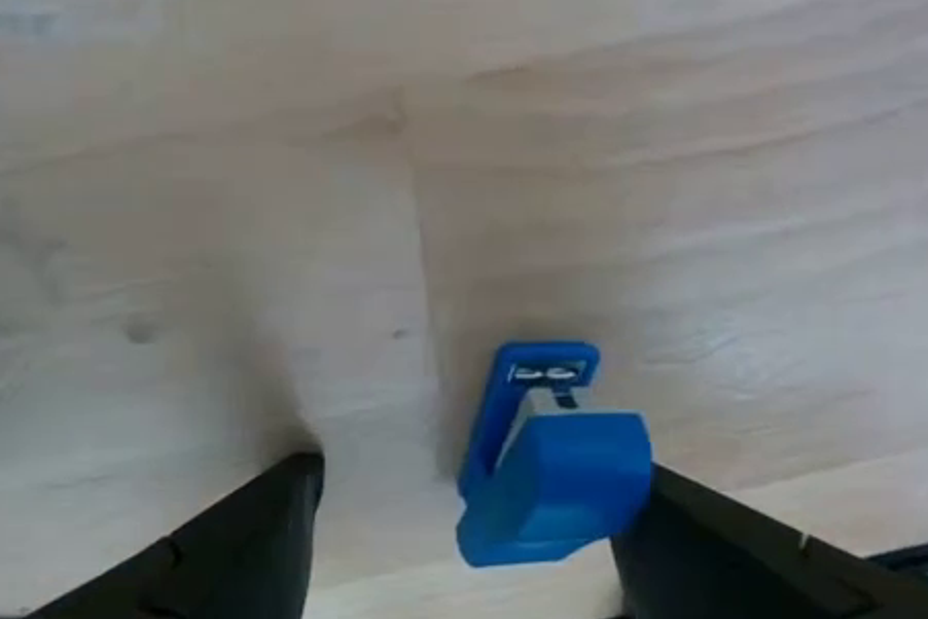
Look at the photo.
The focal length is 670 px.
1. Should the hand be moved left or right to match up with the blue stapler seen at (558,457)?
right
